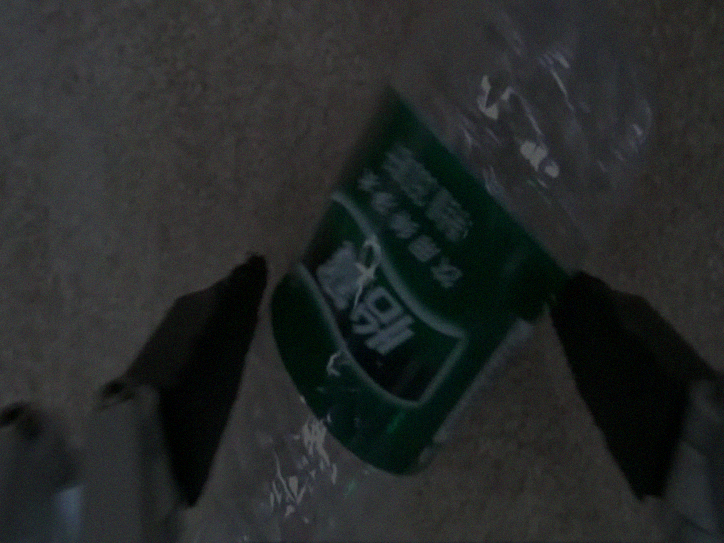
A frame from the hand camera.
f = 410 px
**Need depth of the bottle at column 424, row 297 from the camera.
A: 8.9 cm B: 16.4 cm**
A

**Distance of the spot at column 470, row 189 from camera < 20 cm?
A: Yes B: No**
A

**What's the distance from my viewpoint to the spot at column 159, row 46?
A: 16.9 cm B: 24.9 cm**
A

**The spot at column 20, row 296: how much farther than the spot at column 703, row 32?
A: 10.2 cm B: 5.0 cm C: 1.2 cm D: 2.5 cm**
B

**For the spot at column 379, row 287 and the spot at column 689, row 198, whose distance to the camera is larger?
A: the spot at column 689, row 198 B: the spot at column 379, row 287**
A

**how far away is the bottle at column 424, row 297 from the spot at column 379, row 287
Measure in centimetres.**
1.0 cm

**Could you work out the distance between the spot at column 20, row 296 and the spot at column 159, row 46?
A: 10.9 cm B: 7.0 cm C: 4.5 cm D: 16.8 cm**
A

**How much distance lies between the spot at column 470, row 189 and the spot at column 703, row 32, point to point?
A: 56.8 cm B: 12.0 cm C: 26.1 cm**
B

